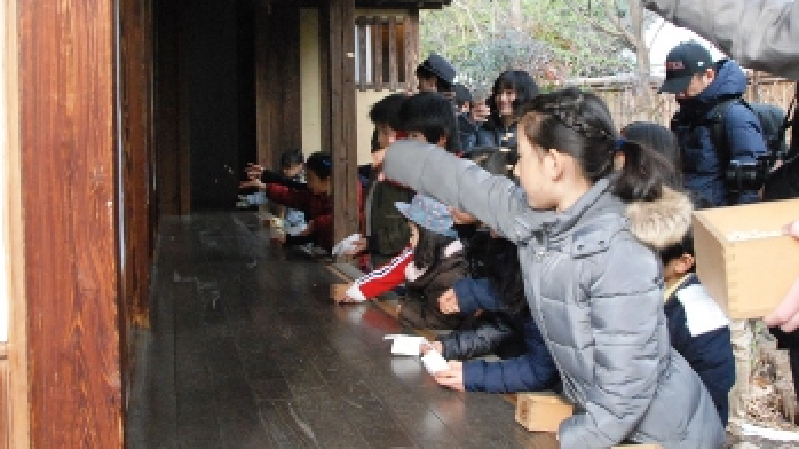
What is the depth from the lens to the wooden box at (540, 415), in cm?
277.6
